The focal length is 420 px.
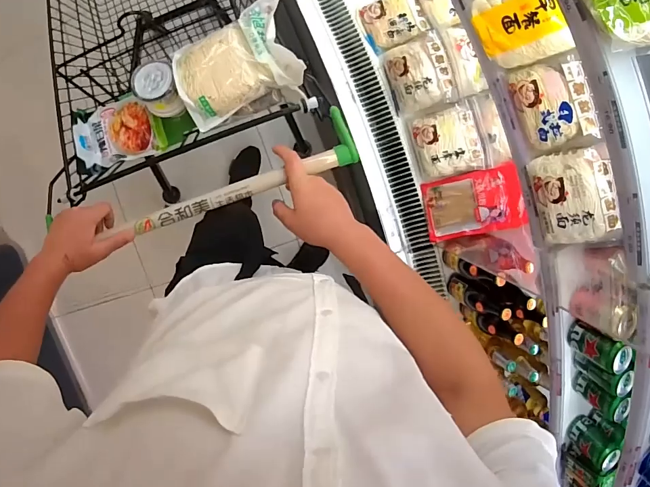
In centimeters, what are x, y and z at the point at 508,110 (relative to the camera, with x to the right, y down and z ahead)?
(37.0, -24.4, 72.9)

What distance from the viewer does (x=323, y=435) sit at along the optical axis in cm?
27.4

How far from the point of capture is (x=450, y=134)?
3.297 feet

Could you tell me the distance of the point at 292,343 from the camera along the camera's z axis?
1.193 feet

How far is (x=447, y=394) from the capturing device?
0.439 meters

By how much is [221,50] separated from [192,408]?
622 mm

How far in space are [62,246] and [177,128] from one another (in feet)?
1.200

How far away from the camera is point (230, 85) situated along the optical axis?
0.673 meters

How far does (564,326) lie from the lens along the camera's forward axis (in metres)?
0.772

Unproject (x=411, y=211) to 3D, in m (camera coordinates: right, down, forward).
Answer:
(0.242, -0.086, 1.145)

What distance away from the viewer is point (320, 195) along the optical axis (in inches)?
23.09

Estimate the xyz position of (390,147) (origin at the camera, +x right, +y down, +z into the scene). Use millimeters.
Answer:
(183, -253, 1105)

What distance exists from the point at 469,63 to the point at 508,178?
29.9 centimetres

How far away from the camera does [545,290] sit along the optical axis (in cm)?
79.8

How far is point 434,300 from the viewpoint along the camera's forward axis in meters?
0.476

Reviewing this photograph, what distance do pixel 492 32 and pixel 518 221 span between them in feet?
1.714
